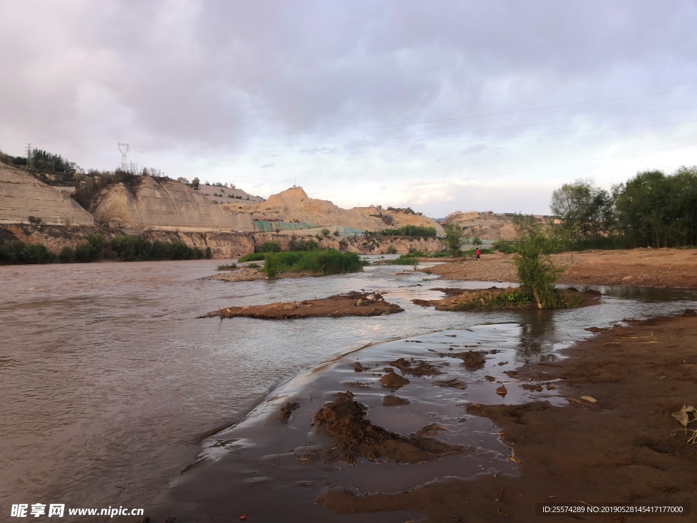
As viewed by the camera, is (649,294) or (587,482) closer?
(587,482)

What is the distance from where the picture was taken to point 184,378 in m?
6.36

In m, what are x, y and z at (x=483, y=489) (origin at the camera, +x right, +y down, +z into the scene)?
(0.94, 1.59, 2.89)

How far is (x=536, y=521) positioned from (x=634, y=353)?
4903 mm

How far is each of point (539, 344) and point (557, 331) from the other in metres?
1.49

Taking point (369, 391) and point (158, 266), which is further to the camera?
point (158, 266)

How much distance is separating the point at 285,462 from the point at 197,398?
2445 millimetres

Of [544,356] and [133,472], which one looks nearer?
[133,472]

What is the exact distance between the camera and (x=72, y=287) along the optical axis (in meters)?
22.6

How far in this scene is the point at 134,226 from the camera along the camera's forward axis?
218 ft

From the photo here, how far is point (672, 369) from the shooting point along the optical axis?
5.18 meters

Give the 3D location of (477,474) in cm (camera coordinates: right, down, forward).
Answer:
(96, 159, 310)

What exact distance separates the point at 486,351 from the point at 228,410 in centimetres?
442

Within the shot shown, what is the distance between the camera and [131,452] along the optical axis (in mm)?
3947

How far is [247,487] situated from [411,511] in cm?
125

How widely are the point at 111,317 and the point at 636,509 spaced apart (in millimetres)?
13777

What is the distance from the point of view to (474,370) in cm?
608

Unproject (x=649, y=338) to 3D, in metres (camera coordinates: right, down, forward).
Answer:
(5.18, 1.33, 7.16)

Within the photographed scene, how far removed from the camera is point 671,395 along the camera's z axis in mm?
4285

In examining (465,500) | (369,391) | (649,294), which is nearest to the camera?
(465,500)

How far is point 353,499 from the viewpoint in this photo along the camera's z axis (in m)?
2.87

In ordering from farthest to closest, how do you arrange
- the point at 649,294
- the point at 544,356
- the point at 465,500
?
the point at 649,294 > the point at 544,356 > the point at 465,500

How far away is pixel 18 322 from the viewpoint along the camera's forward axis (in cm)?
1180
